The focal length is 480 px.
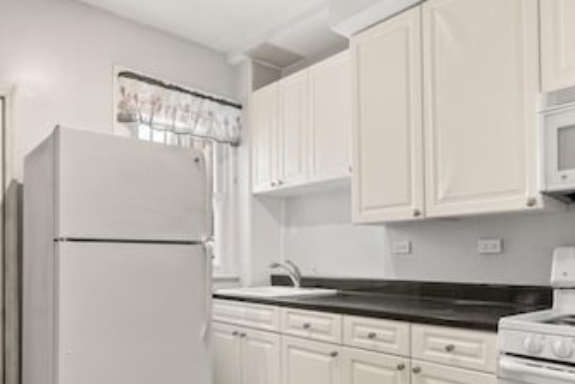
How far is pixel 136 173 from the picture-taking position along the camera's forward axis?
2260 millimetres

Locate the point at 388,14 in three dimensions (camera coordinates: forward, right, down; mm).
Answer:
(2632, 527, -900)

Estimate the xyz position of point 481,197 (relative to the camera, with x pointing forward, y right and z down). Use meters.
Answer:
(2.13, 0.86, 0.03)

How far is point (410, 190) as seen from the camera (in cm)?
243

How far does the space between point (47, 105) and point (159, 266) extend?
136 centimetres

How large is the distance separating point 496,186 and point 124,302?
67.7 inches

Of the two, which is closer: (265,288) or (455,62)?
(455,62)

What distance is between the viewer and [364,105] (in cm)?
270

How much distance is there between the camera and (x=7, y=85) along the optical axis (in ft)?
9.16

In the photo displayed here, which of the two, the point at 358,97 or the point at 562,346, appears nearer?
the point at 562,346

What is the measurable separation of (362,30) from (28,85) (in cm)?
192

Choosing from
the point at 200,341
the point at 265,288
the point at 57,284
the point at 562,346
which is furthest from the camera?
the point at 265,288

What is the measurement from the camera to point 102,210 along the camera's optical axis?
7.01ft

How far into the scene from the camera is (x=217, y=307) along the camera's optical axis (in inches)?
124

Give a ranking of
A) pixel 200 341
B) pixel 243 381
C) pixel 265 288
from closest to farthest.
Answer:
pixel 200 341 < pixel 243 381 < pixel 265 288

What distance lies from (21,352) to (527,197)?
2.69 metres

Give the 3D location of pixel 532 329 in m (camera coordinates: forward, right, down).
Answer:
(1.53, 0.82, 0.46)

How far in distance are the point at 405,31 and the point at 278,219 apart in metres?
1.81

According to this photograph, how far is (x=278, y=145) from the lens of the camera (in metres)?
3.52

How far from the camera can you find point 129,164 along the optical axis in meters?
2.25

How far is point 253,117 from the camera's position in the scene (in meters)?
3.78

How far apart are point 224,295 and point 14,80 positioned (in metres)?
1.72
